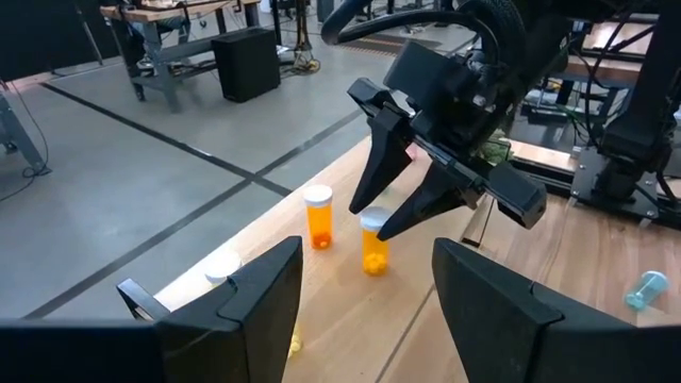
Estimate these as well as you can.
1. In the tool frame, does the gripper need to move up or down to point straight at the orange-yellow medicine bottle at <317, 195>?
down
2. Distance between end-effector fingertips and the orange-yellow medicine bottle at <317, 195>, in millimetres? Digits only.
203
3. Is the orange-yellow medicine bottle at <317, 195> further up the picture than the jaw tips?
yes
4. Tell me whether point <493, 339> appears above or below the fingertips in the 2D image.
below
